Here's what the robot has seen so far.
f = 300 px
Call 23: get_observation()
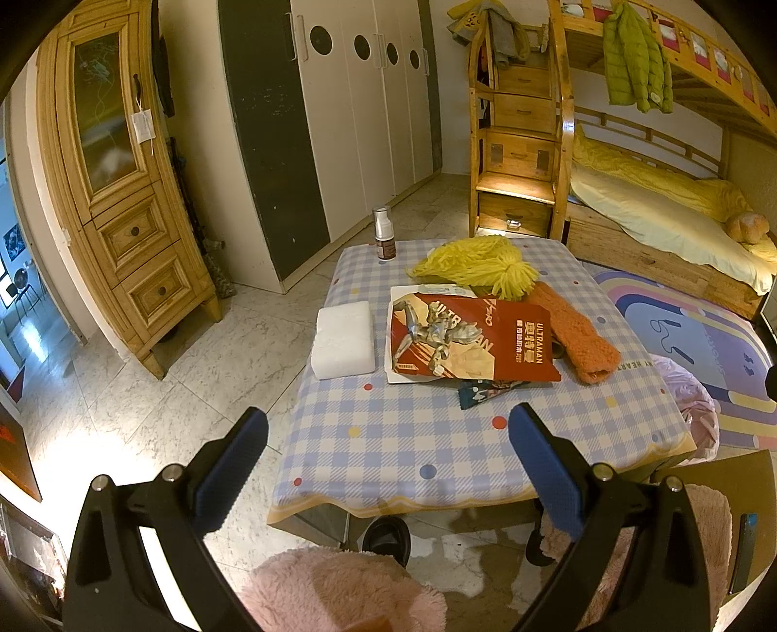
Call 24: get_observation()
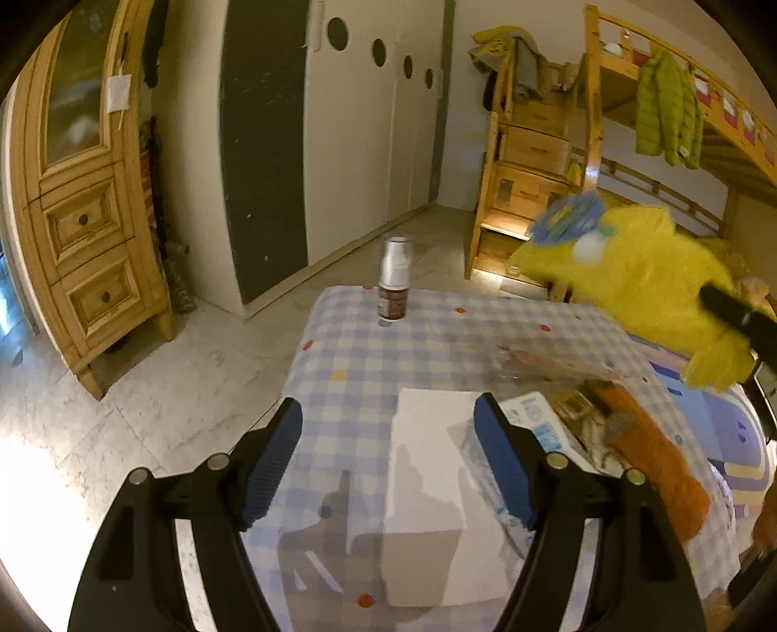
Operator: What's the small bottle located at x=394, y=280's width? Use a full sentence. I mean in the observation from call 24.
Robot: Edge to edge, the small bottle located at x=394, y=280 spans 32 mm.
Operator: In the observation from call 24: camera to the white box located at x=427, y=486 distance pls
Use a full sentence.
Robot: Looking through the camera, the white box located at x=427, y=486 is about 182 mm away.
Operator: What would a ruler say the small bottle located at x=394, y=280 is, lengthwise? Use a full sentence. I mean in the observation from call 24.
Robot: Judging from the image, the small bottle located at x=394, y=280 is about 94 mm long.
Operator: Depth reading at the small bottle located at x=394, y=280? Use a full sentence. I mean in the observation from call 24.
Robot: As far as I can tell, the small bottle located at x=394, y=280 is 311 mm from the camera.
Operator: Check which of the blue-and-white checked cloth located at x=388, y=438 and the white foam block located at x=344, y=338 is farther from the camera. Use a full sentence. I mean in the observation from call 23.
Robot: Measured from the camera, the farther of the blue-and-white checked cloth located at x=388, y=438 and the white foam block located at x=344, y=338 is the white foam block.
